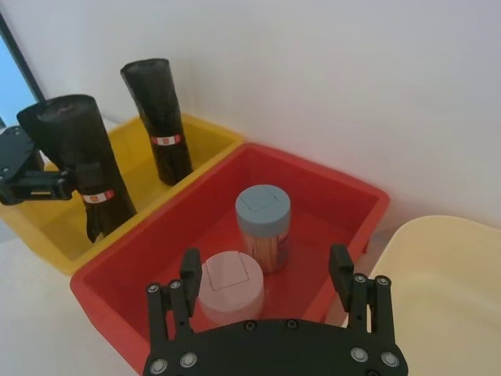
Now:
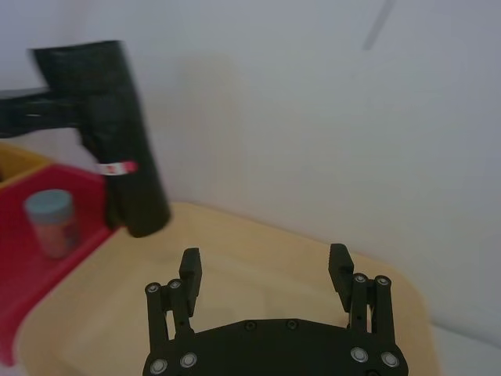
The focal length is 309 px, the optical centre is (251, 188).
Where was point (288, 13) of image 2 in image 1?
out of view
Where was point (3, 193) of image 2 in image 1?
[201, 190]
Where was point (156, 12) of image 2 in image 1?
out of view
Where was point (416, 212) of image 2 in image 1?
out of view
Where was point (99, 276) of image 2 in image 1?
hidden
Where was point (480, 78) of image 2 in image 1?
out of view
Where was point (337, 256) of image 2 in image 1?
on the gripper
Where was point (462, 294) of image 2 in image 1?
out of view
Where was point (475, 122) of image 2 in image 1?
out of view
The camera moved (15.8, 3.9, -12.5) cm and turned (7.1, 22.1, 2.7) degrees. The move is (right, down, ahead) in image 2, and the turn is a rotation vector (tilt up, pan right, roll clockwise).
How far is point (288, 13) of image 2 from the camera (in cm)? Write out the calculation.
Match in image 1: out of view, so can't triangulate
Depth ~ 28.8 cm
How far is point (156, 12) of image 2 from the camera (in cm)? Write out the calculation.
Match in image 1: out of view, so can't triangulate
Depth ~ 33.0 cm
